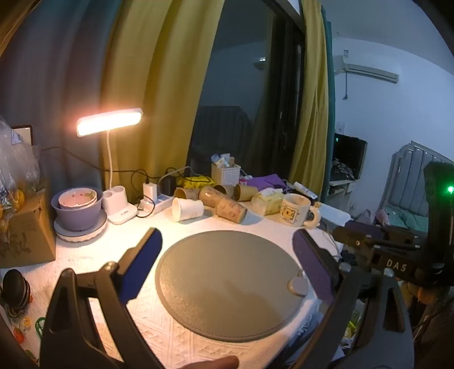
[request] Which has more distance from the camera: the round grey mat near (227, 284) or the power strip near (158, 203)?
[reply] the power strip
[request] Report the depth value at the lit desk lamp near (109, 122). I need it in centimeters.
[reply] about 29 centimeters
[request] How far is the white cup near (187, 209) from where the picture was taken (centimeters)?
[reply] about 49 centimeters
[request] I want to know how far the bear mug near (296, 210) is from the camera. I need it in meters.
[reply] about 0.51 meters
